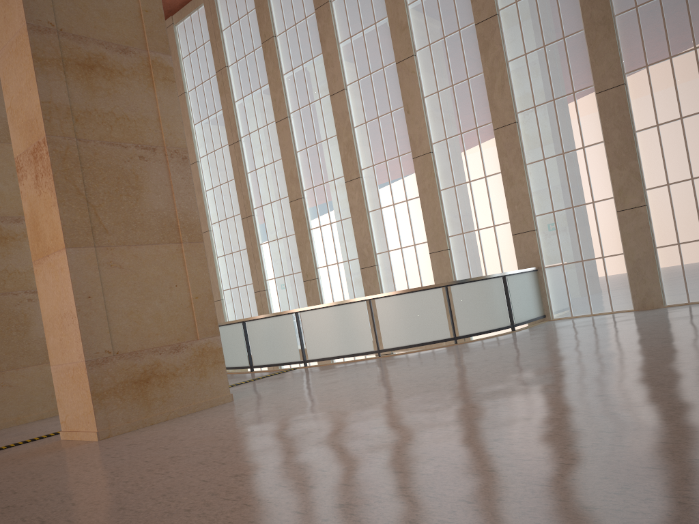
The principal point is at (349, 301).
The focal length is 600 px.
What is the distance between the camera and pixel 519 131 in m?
19.4

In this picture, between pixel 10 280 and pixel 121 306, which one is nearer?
pixel 121 306

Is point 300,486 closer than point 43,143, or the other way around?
point 300,486

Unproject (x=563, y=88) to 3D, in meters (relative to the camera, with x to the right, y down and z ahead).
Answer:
(6.50, -6.48, 18.35)

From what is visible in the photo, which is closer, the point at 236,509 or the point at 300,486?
the point at 236,509

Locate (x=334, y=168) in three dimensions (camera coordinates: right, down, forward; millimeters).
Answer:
(-625, -5403, 24577)

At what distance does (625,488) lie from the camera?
4.33 metres

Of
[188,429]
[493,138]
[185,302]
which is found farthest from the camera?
[493,138]

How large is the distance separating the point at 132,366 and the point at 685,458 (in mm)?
9605

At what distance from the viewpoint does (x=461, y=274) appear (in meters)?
21.3

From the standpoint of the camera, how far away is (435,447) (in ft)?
20.8

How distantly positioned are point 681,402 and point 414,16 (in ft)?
61.5

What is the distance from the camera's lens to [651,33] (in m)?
16.7

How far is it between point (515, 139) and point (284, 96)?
10.9 metres

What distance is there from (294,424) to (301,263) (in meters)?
17.4

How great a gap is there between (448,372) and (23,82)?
969 centimetres

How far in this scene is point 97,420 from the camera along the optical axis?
429 inches

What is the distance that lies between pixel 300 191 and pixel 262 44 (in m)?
6.73

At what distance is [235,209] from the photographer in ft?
94.5

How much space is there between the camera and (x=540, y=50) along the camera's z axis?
18.7 m

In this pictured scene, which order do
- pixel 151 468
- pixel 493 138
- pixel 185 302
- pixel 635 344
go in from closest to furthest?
1. pixel 151 468
2. pixel 635 344
3. pixel 185 302
4. pixel 493 138

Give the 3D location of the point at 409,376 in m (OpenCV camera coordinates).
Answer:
(1.22, 1.50, 12.15)

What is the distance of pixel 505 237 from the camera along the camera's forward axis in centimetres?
2010
